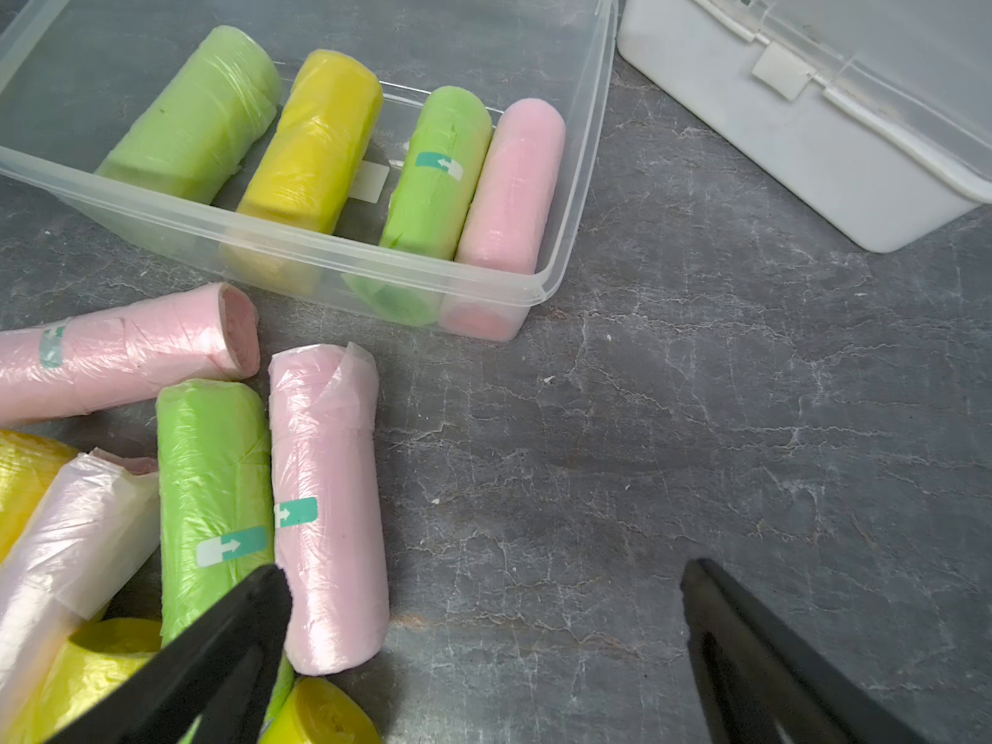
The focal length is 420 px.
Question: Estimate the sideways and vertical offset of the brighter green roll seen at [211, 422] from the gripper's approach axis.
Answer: 13.3 cm to the left and 2.7 cm down

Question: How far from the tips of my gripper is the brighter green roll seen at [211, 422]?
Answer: 17.1 cm

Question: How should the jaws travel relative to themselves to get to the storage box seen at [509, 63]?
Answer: 1.9 cm to the right, 13.8 cm up and 34.1 cm forward

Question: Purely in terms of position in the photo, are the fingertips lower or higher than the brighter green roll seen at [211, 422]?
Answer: lower

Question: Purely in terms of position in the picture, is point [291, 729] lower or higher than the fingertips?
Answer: lower

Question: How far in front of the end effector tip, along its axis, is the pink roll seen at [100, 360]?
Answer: 12.6 cm

